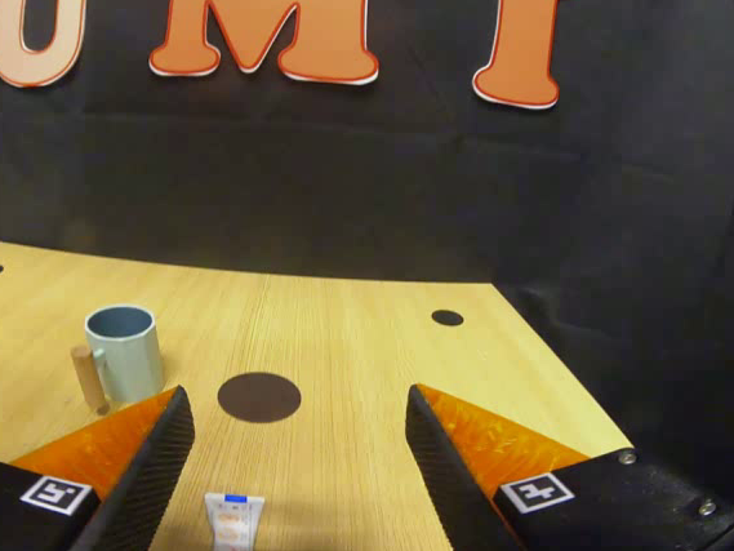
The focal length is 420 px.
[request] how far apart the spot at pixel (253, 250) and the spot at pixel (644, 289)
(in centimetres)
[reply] 74.8 cm.
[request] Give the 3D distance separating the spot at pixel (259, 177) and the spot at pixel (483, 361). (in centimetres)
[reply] 45.5 cm.
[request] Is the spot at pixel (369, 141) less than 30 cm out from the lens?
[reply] No.
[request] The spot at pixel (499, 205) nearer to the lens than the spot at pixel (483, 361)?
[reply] No.
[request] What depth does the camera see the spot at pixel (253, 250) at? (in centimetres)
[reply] 68.6 cm.
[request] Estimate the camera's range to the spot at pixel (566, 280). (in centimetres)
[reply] 74.1 cm.
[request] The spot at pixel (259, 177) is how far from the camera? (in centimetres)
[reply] 62.0 cm.
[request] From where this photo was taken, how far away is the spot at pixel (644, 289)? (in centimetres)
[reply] 68.2 cm.
